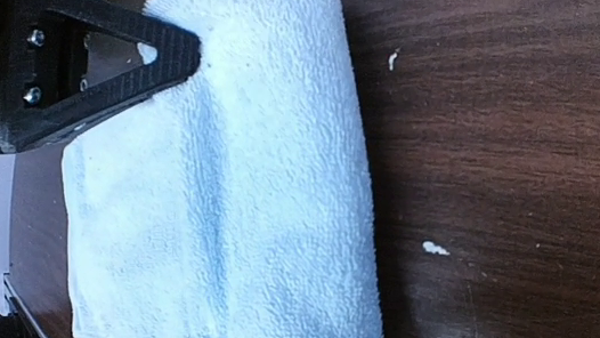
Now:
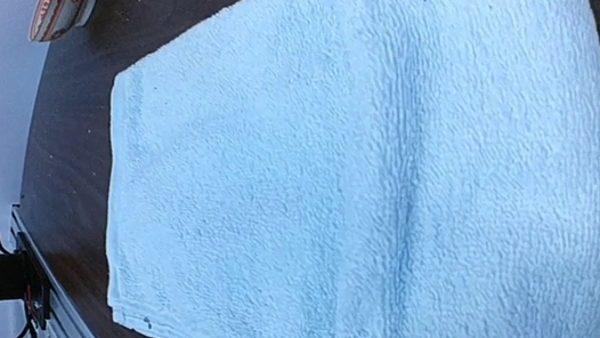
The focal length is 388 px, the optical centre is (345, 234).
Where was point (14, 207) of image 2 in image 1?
[5, 275]
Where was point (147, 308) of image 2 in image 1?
[99, 336]
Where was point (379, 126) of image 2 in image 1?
[182, 178]
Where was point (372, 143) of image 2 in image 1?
[182, 191]
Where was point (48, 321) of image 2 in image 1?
out of view
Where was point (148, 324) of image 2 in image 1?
out of view
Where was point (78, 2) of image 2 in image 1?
hidden
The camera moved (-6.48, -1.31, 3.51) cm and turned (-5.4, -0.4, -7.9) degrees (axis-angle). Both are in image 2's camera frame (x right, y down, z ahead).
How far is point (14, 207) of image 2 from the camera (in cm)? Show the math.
Match in image 1: (5, 275)
Lens distortion: too large to triangulate
Depth by eye: about 51.7 cm
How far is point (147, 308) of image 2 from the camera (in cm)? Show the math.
Match in image 1: (99, 336)
Lens distortion: too large to triangulate
Depth by eye: about 19.6 cm
